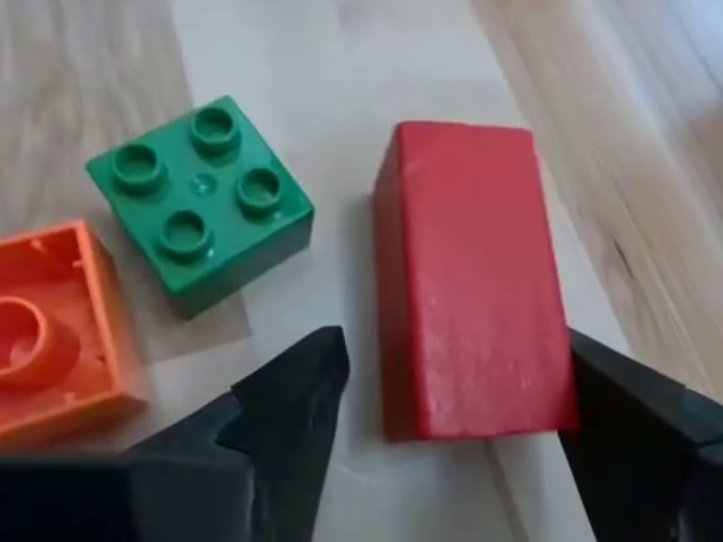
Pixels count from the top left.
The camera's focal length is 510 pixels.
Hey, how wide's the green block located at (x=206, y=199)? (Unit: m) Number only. 0.031
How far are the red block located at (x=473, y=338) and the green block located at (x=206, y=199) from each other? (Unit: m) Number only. 0.056
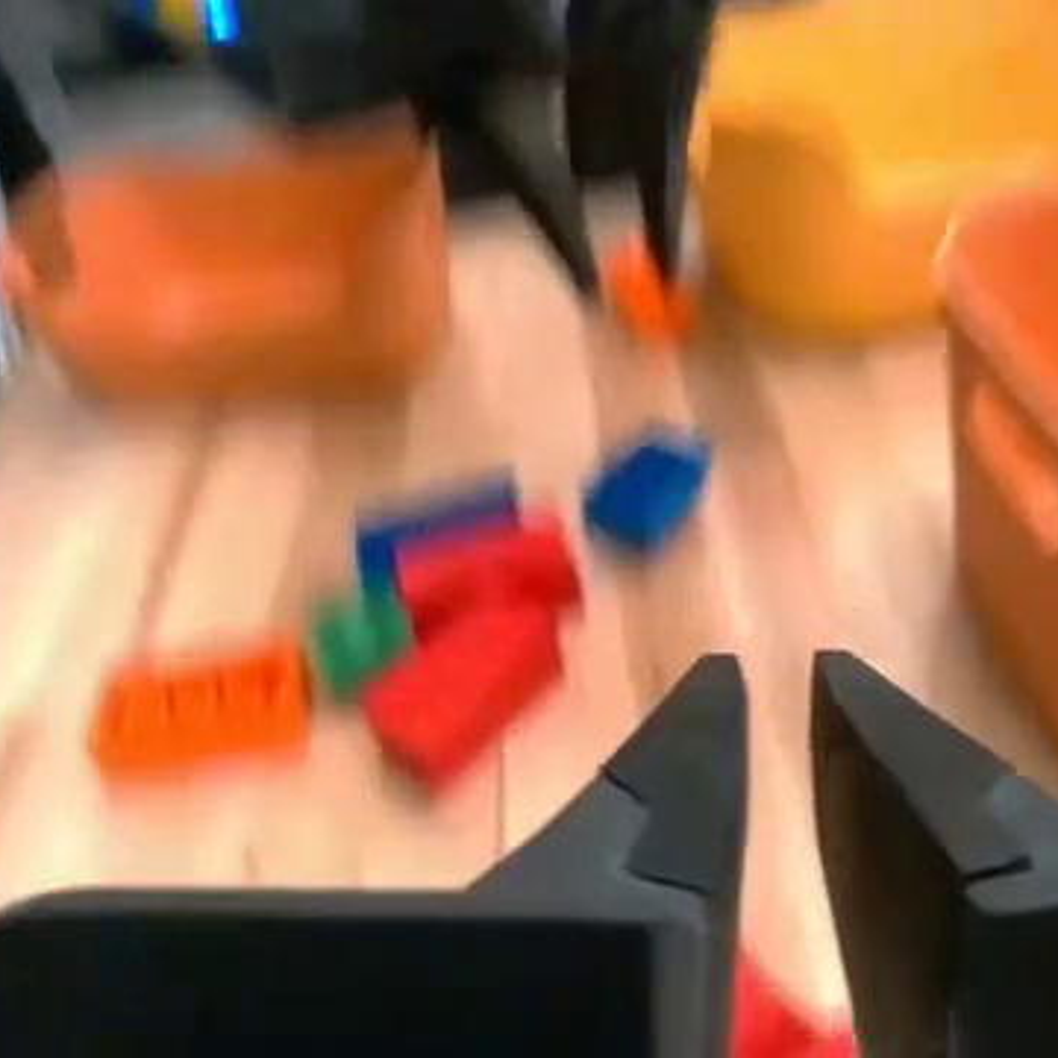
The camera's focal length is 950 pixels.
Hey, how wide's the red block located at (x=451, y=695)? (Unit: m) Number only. 0.035
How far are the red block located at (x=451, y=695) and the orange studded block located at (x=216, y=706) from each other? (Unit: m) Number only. 0.081
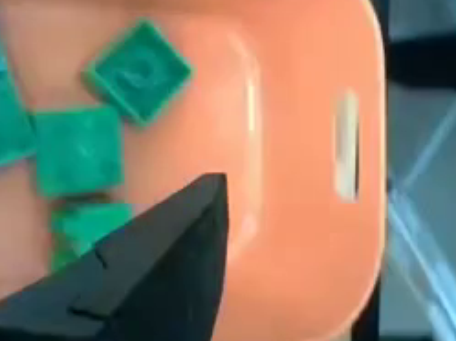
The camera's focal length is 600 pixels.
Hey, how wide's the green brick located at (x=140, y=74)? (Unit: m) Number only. 0.034
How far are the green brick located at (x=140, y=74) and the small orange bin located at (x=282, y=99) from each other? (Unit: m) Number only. 0.069
